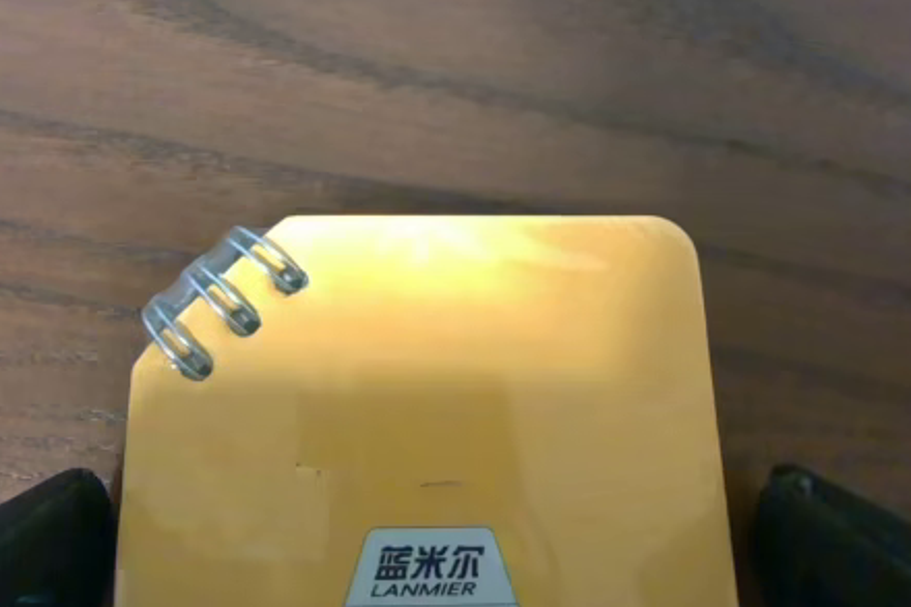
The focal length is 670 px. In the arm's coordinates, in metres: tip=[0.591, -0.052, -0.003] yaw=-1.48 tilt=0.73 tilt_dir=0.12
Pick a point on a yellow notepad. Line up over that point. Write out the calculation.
Yellow notepad: pixel (425, 475)
Where the gripper would land: (421, 523)
Offset right in the image ≈ 0.001 m
Offset up in the image ≈ 0.007 m
Image right, in the arm's axes = (cos(yaw), sin(yaw)) = (cos(-1.48), sin(-1.48)) = (0.091, -0.996)
Image up, in the arm's axes = (-sin(yaw), cos(yaw)) = (0.996, 0.091)
Move = offset right * image right + offset up * image up = 0.001 * (0.091, -0.996) + 0.007 * (0.996, 0.091) = (0.007, 0.000) m
Target = tip + move = (0.591, -0.052) + (0.007, 0.000) = (0.598, -0.052) m
Length of the move = sqrt(0.007^2 + 0.000^2) = 0.007 m
Lined up to begin with (within 0.02 m)? 0.007 < 0.02, so yes
